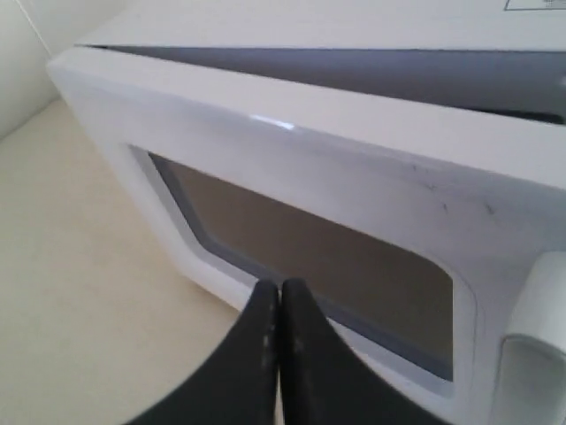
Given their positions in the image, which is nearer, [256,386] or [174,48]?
[256,386]

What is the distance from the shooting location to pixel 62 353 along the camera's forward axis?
439mm

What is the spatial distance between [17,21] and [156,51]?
2.373 feet

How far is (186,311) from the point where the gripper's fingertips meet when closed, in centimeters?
34.5

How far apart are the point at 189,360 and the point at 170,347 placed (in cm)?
2.7

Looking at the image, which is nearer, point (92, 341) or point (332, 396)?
point (332, 396)

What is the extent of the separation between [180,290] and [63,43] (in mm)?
636

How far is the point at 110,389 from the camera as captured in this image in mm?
397

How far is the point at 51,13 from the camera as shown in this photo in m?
0.80

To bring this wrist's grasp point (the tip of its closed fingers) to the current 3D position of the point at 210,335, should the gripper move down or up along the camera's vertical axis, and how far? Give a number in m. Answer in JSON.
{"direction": "down", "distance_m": 0.102}

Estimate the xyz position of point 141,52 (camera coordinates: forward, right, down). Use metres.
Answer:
(0.280, -0.089, -0.090)

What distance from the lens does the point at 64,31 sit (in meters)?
0.82

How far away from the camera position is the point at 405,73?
0.20 meters

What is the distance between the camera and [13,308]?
0.50 m

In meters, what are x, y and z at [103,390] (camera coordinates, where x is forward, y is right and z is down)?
(0.398, -0.161, 0.178)

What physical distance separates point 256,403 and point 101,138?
0.30 metres

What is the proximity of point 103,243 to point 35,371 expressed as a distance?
162mm

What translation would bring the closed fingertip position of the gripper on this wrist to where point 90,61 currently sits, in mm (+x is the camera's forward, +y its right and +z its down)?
(161, -121, -117)

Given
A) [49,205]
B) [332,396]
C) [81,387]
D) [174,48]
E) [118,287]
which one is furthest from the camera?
[49,205]

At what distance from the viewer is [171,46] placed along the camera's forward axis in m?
0.27

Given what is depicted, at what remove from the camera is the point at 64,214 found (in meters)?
0.61

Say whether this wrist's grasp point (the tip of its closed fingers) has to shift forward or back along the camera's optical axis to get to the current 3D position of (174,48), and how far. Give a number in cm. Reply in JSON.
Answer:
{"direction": "forward", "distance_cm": 14.4}

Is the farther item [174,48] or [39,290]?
[39,290]

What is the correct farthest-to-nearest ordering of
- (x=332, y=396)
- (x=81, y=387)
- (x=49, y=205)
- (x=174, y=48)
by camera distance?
(x=49, y=205) > (x=81, y=387) > (x=174, y=48) > (x=332, y=396)

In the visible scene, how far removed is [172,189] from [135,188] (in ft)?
0.10

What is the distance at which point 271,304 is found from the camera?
0.328 ft

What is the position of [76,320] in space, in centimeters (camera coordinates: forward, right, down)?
(46.6, -21.7, 13.4)
